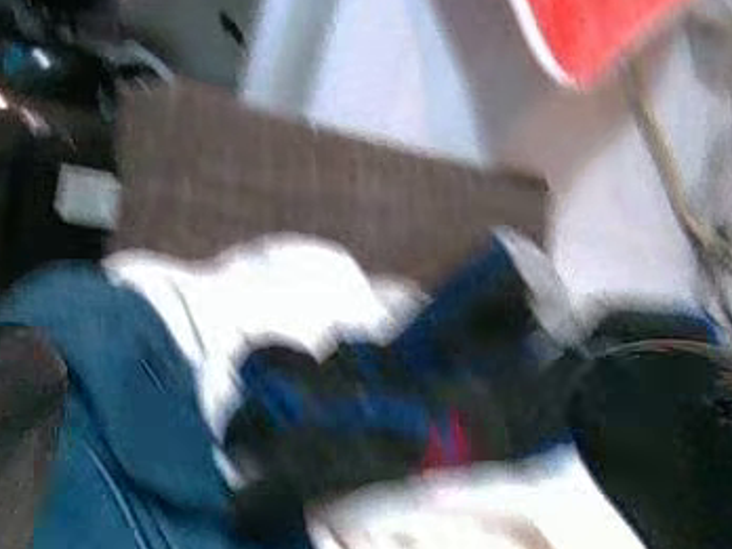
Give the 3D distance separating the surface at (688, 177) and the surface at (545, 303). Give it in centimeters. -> 52.0
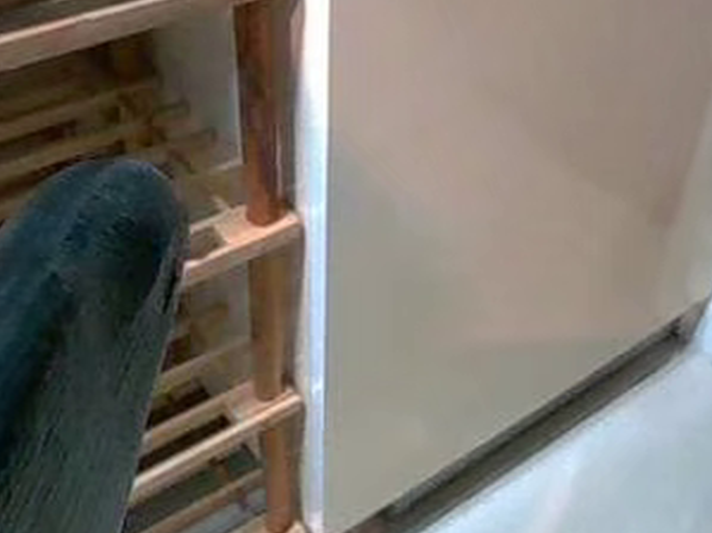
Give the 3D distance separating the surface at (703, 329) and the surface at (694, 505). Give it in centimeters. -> 22.0
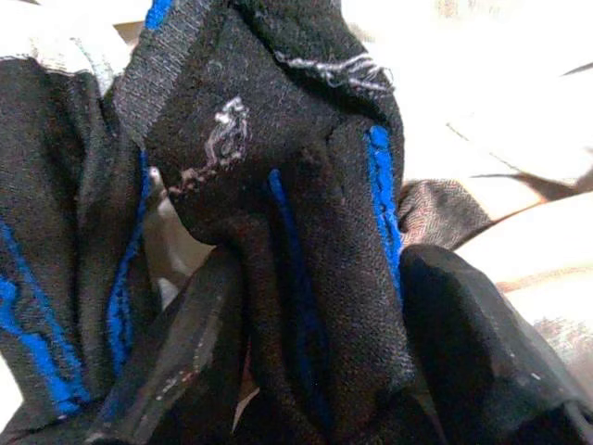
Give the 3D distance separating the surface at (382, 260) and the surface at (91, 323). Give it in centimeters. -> 7.1
